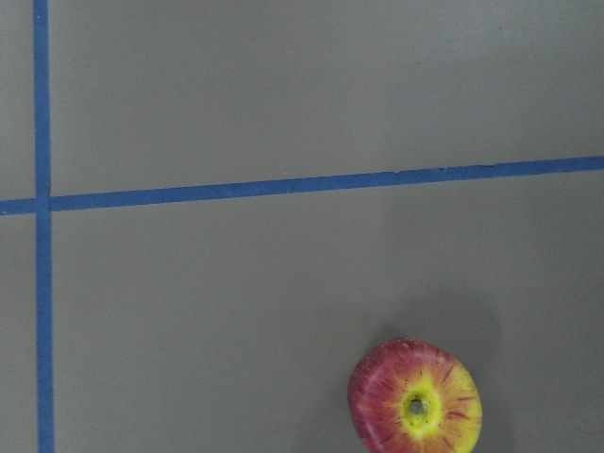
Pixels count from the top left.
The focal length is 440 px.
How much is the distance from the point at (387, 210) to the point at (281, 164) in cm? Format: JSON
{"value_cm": 7.8}
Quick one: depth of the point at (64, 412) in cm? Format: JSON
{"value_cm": 27.6}
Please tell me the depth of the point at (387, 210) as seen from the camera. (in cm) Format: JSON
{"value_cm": 29.8}
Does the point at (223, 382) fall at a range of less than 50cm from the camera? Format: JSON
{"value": true}
